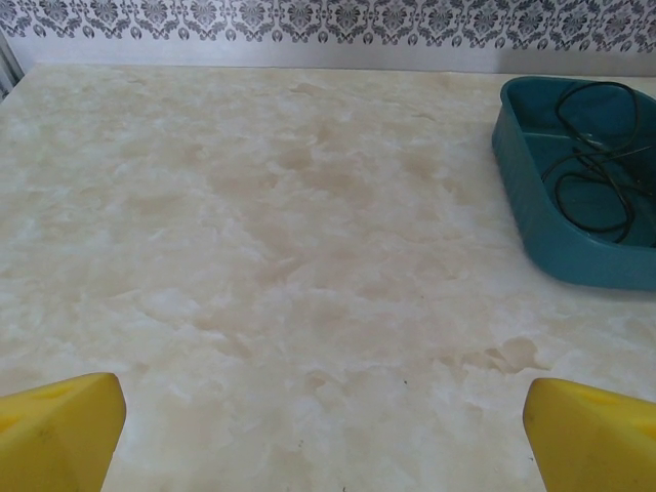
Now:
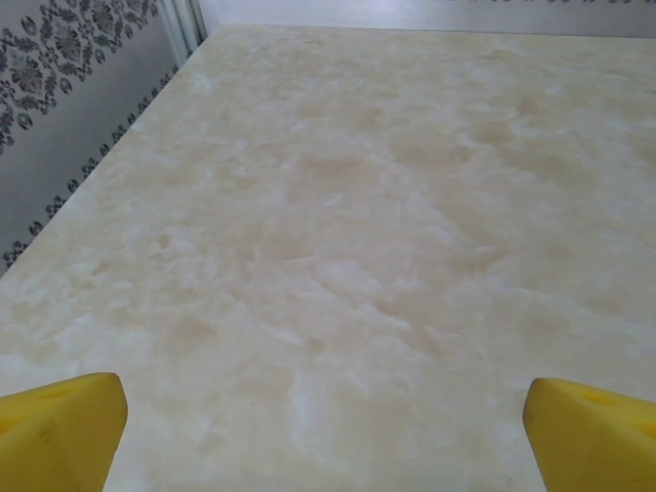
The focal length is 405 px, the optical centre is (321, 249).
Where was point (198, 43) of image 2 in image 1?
[13, 84]
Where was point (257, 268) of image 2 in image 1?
[84, 308]
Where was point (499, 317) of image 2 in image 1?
[296, 315]
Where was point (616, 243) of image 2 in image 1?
[386, 241]
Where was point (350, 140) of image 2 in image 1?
[171, 177]
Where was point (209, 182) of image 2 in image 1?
[31, 232]
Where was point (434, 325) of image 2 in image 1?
[243, 332]
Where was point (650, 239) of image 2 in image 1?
[409, 235]
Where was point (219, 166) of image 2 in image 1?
[41, 214]
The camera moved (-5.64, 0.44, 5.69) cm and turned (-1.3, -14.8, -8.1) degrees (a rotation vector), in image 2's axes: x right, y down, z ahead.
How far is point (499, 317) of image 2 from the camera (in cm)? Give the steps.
In image 1: (296, 315)
Lens distortion: small
With the camera's turn undone = (296, 315) rotated by (1.3, 14.8, 8.1) degrees = (393, 310)
Shift in x = 393 - 499 = -106 px
Pixels from centre = 393 - 321 = 72 px
Depth = (focal length · move right - pixels from centre · move ahead) / shift = (405 · (-5.64) - 72 · 5.69) / (-106) = (-2284.2 - 409.68) / (-106) = -2693.88 / (-106) = 25.4 cm
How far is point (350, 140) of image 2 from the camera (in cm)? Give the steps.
In image 1: (171, 177)
Lens distortion: small
With the camera's turn undone = (171, 177) rotated by (1.3, 14.8, 8.1) degrees = (293, 159)
Shift in x = 293 - 350 = -57 px
Pixels from centre = 293 - 321 = -28 px
Depth = (focal length · move right - pixels from centre · move ahead) / shift = (405 · (-5.64) - (-28) · 5.69) / (-57) = (-2284.2 - (-159.32)) / (-57) = -2124.88 / (-57) = 37.3 cm
